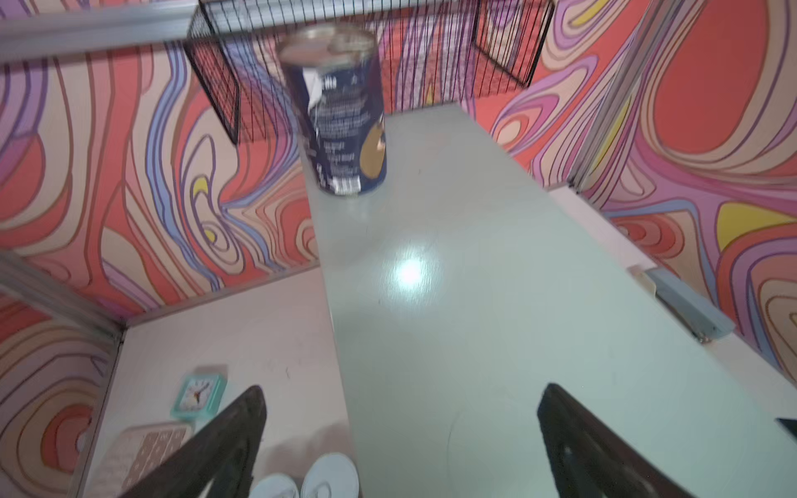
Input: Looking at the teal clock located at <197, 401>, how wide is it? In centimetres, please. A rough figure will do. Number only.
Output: 7
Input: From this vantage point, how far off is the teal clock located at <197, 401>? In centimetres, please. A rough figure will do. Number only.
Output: 46
